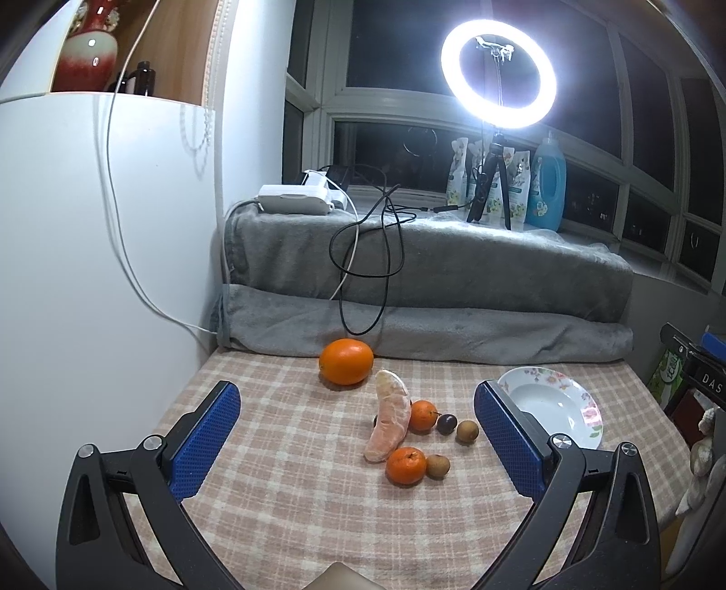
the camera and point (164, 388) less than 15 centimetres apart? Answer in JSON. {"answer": false}
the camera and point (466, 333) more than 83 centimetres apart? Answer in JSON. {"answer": false}
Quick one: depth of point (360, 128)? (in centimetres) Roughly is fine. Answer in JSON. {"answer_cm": 103}
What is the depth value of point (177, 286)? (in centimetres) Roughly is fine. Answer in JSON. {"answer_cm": 34}
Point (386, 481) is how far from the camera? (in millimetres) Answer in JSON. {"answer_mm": 246}
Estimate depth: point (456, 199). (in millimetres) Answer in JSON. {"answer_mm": 760}
